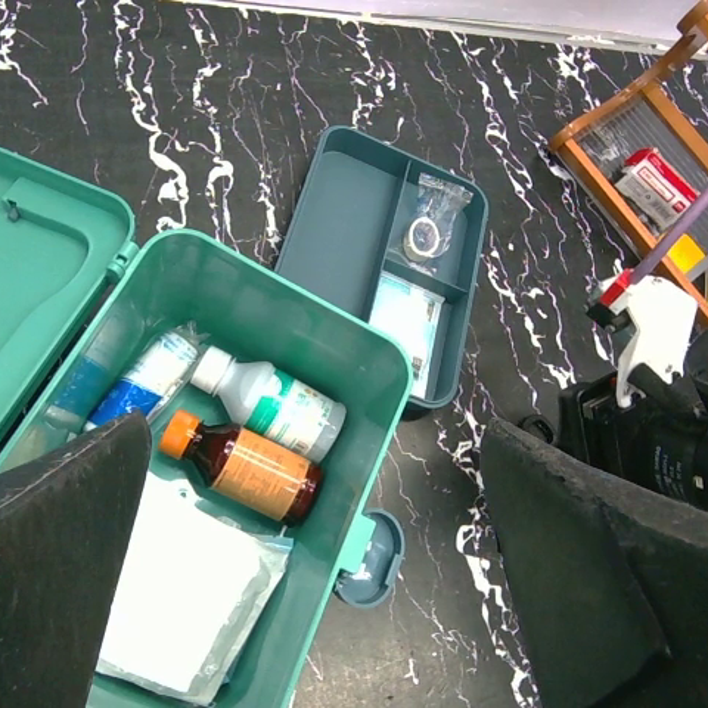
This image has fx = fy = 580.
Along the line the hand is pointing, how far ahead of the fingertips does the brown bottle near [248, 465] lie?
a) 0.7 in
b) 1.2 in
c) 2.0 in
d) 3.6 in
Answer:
d)
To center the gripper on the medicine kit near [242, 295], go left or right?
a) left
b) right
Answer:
a)
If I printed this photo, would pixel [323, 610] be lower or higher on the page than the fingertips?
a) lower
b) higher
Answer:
a)
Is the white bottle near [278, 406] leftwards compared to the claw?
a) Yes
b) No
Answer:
a)
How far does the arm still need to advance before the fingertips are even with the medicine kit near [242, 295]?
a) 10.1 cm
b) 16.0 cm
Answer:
b)
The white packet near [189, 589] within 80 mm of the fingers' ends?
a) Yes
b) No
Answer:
b)
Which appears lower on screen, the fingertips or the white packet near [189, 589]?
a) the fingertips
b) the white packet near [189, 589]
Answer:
b)
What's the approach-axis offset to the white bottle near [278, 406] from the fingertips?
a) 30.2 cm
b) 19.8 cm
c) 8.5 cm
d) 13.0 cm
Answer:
d)
